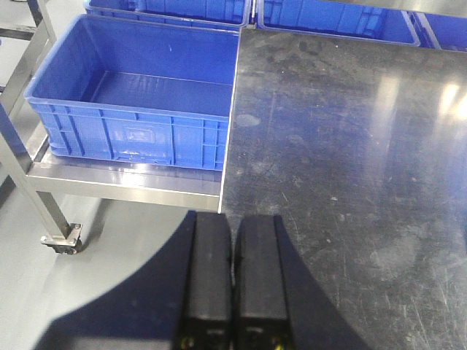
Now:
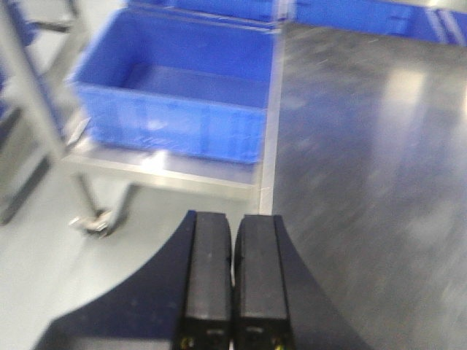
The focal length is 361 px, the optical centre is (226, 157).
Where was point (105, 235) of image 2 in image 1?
[77, 251]
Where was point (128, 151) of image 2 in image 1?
[94, 165]
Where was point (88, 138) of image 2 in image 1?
[52, 153]
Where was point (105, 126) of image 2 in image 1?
[66, 141]
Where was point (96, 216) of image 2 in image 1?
[67, 232]
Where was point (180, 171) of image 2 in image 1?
[149, 184]
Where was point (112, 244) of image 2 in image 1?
[85, 260]
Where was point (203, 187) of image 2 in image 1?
[174, 199]
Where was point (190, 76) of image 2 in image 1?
[159, 82]
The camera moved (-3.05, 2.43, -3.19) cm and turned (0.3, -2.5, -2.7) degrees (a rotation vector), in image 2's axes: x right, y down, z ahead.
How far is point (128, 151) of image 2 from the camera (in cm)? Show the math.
Same point in image 1: (94, 165)
Lens distortion: small
Without the rotation = (94, 165) rotated by (-0.3, 2.5, 2.7) degrees = (111, 161)
Disparity in x = 111 - 128 = -17 px
Pixels from centre = 111 - 226 = -115 px
Depth = (focal length × move right - pixels from centre × move ahead) / disparity = (361 × (-3.05) - (-115) × (-3.19)) / (-17) = (-1101.05 - 366.85) / (-17) = -1467.9 / (-17) = 86.3 cm
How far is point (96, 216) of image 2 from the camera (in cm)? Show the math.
Same point in image 1: (67, 232)
Lens distortion: small
Without the rotation = (67, 232) rotated by (-0.3, 2.5, 2.7) degrees = (82, 226)
Disparity in x = 82 - 96 = -14 px
Pixels from centre = 82 - 226 = -144 px
Depth = (focal length × move right - pixels from centre × move ahead) / disparity = (361 × (-3.05) - (-144) × (-3.19)) / (-14) = (-1101.05 - 459.36) / (-14) = -1560.41 / (-14) = 111.5 cm
